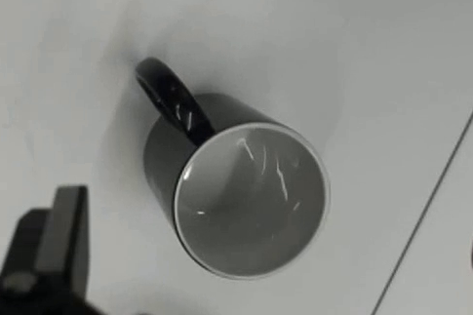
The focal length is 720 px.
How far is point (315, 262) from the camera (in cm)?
48.3
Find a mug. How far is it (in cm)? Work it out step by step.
Pixel: (231, 165)
Opposite edges: (146, 143), (315, 235)
Size in pixels = √((315 − 146)² + (235 − 143)²) = 192 px
Physical size ≈ 11.3 cm
Distance from the camera = focal length × physical size ÷ size in pixels = 720 × 11.3 ÷ 192 = 42.4 cm
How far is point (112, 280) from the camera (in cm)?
46.5
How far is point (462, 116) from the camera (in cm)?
47.6
